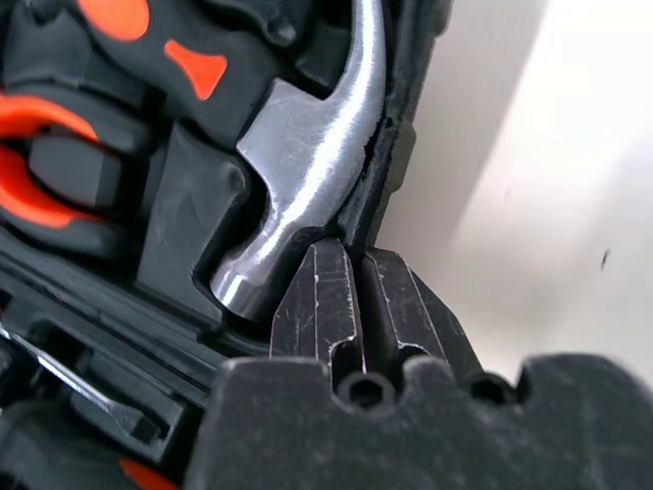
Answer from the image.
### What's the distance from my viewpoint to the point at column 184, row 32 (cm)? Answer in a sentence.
From the lens, the point at column 184, row 32 is about 10.5 centimetres away.

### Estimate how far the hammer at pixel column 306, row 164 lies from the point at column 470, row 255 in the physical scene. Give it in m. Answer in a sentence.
The point at column 470, row 255 and the hammer at pixel column 306, row 164 are 0.057 metres apart.

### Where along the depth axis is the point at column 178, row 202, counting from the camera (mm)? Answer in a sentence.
The camera is separated from the point at column 178, row 202 by 109 millimetres.

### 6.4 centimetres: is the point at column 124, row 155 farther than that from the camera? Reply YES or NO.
YES

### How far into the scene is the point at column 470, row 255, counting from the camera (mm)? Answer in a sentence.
Looking through the camera, the point at column 470, row 255 is about 119 millimetres away.

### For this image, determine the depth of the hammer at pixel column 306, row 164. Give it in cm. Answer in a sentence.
Relative to the camera, the hammer at pixel column 306, row 164 sits at a depth of 9.9 centimetres.

